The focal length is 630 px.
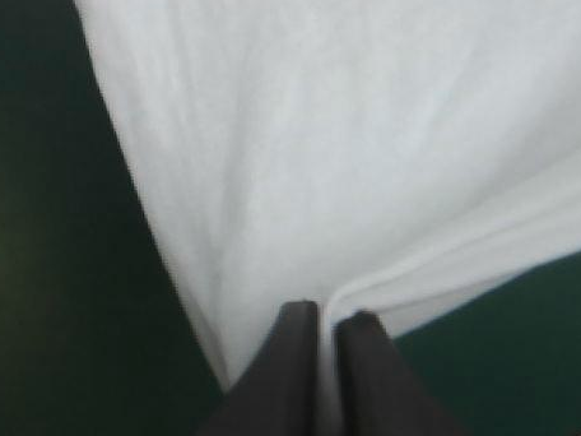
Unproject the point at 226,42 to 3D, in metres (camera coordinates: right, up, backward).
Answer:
(-0.020, 0.054, -0.193)

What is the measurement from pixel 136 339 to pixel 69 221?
0.148 feet

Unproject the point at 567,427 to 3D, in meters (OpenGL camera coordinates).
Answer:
(0.108, -0.081, -0.246)

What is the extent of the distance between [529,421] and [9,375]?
0.610 feet

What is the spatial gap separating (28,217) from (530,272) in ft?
0.564

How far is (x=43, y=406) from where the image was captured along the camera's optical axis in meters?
0.217

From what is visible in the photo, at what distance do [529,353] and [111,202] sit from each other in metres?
0.160

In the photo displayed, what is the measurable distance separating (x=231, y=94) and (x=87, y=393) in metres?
0.110

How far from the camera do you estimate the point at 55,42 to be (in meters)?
0.189

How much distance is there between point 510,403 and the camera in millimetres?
241

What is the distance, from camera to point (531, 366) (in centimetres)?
23.9

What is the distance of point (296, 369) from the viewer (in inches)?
3.61

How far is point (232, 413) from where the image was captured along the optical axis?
0.081 m

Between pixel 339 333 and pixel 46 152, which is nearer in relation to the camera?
pixel 339 333

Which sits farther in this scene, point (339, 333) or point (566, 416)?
point (566, 416)

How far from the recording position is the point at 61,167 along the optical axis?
0.200 m

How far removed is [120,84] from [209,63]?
0.027 meters

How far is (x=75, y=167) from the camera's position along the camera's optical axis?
0.200m

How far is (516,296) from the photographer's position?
0.230 m

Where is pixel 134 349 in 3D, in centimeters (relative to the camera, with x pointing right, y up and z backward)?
(-5.1, -4.3, -21.6)

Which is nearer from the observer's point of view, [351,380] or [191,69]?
[351,380]
